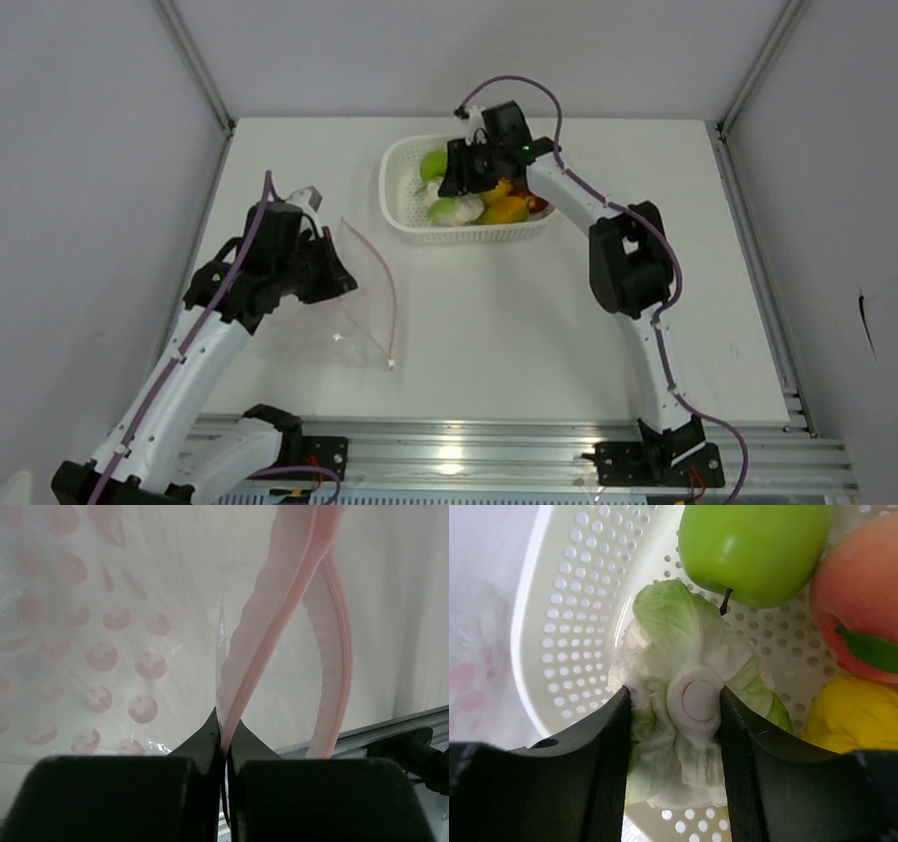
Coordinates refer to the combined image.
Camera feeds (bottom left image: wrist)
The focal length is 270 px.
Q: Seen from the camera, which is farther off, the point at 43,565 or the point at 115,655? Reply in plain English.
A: The point at 115,655 is further.
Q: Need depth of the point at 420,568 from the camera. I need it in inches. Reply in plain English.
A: 18.6 inches from the camera.
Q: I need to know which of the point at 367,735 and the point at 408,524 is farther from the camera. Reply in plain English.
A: The point at 367,735 is farther.
